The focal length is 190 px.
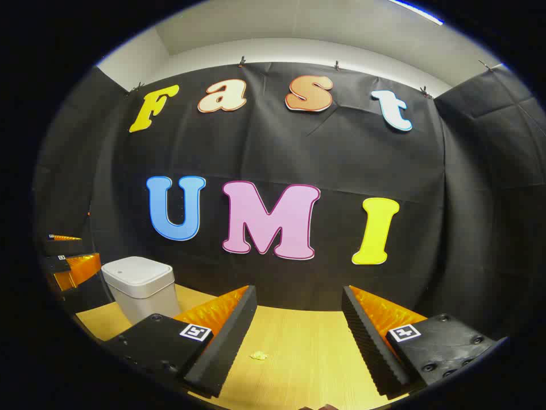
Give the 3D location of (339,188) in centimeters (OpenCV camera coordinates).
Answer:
(21.7, -6.2, 56.9)

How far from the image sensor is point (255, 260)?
0.621 metres

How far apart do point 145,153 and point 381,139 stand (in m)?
0.975

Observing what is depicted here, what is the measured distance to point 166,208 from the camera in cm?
66.1

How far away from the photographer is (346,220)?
56.4cm

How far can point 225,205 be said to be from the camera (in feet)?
2.063

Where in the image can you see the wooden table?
(303,353)

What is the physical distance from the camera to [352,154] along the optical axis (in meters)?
0.571

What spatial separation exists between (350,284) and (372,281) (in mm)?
89

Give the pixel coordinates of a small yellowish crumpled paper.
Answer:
(259,356)

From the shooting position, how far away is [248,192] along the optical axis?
0.611m

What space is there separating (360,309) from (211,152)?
69.7cm

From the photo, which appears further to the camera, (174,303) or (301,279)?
(301,279)

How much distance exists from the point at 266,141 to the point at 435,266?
90.7cm

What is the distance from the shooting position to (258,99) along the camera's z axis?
0.627 meters

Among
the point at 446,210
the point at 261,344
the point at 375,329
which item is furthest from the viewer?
the point at 446,210

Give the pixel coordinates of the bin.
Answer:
(141, 288)

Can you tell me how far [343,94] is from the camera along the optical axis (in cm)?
59.9

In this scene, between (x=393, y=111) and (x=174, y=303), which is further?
(x=393, y=111)

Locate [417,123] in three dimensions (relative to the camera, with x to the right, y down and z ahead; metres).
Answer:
(0.623, -0.425, 0.539)
